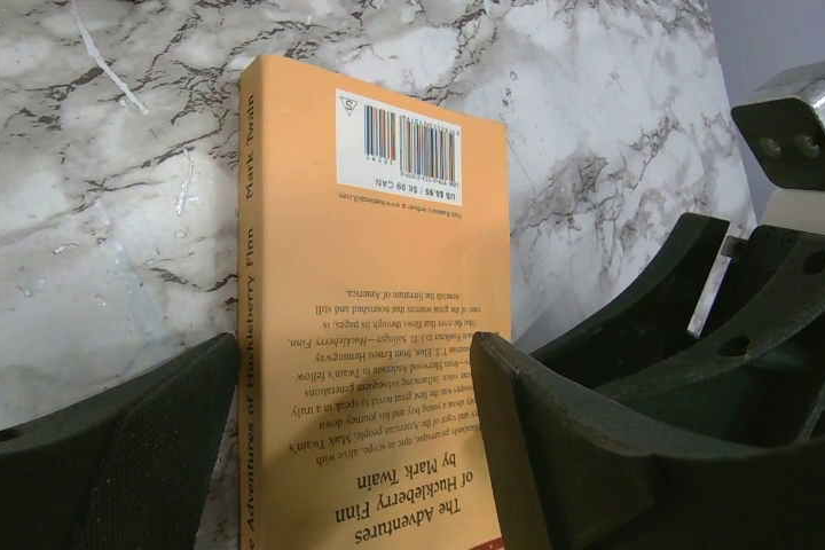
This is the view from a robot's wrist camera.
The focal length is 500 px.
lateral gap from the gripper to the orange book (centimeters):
0.6 right
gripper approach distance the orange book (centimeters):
2.5
